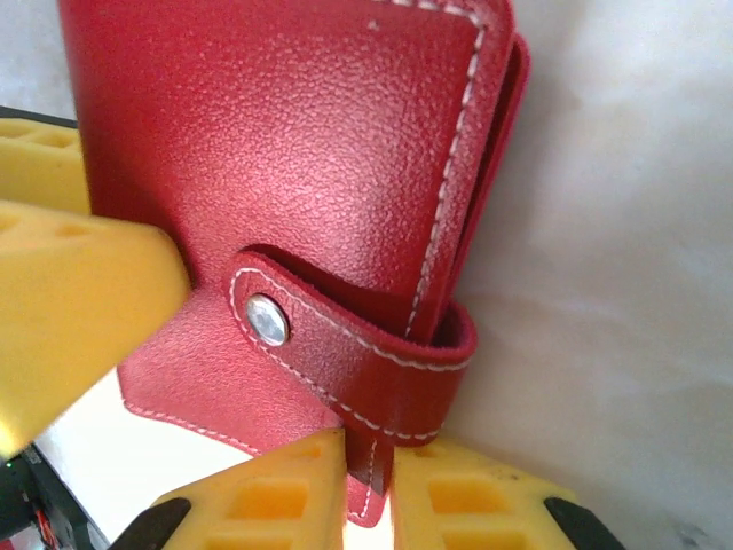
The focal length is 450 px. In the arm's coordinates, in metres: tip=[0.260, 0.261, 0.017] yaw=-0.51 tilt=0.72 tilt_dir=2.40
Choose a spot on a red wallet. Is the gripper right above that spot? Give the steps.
Red wallet: pixel (312, 143)
Going straight down, the gripper lands at: (369, 450)
Offset right in the image ≈ 0.003 m
Offset up in the image ≈ 0.061 m
Image right, in the arm's axes = (cos(yaw), sin(yaw)) = (cos(-0.51), sin(-0.51)) = (0.873, -0.488)
Image up, in the arm's axes = (-sin(yaw), cos(yaw)) = (0.488, 0.873)
Move = offset right · image right + offset up · image up = 0.003 · (0.873, -0.488) + 0.061 · (0.488, 0.873) = (0.032, 0.052) m
Target = tip + move = (0.260, 0.261) + (0.032, 0.052) = (0.292, 0.313) m
Length of the move = √(0.032² + 0.052²) = 0.061 m
Lined up (within 0.02 m)? 0.061 ≥ 0.02, so no
